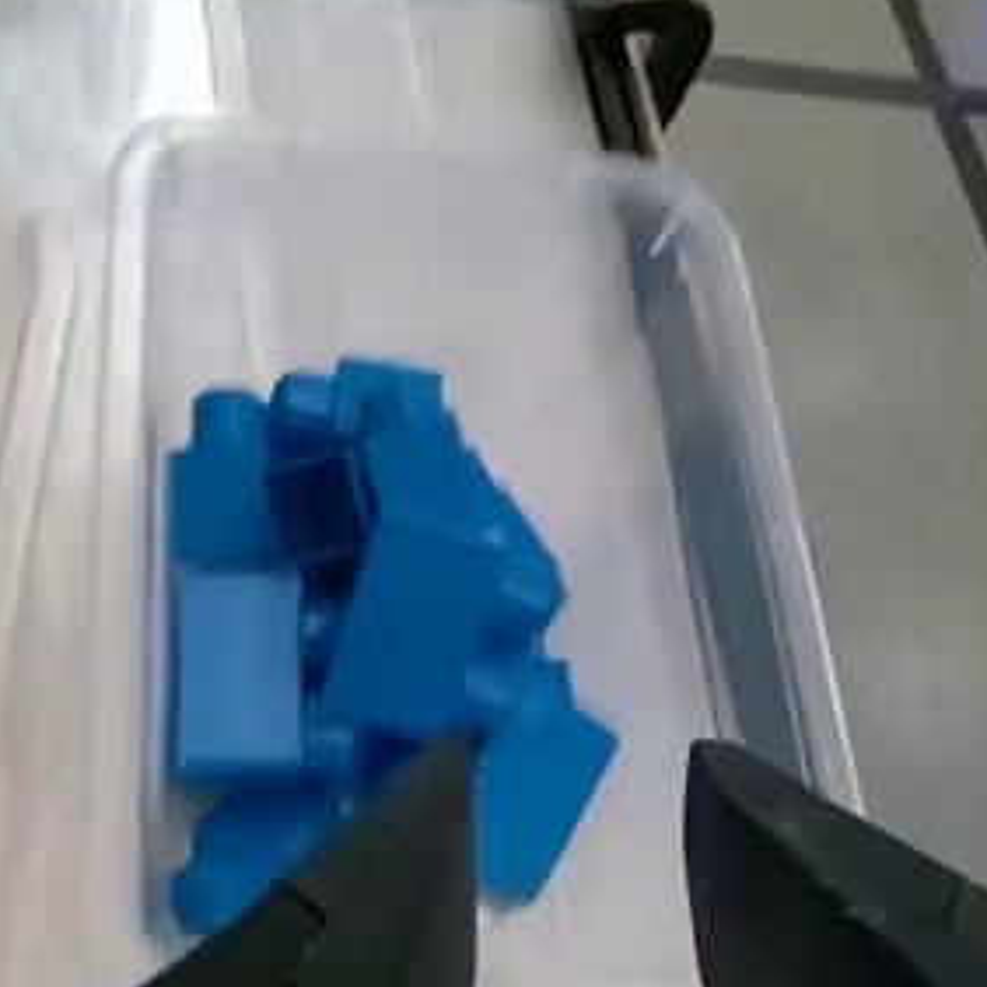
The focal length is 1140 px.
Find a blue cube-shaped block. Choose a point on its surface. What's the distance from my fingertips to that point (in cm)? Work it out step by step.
Where the fingertips would meet: at (571, 808), depth ~ 10.9 cm
Blue cube-shaped block: at (421, 600), depth ~ 33.5 cm
Forward = object depth - fingertip depth = 33.5 - 10.9 = 22.6 cm
Right of the fingertips ~ -2.2 cm
Down from the fingertips ~ -2.3 cm
Total distance = sqrt(forward**2 + right**2 + down**2) = sqrt(22.6**2 + (-2.2)**2 + (-2.3)**2) = 22.8 cm
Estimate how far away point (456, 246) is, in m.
0.53
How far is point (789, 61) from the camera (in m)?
2.00
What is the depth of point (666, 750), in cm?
45.5
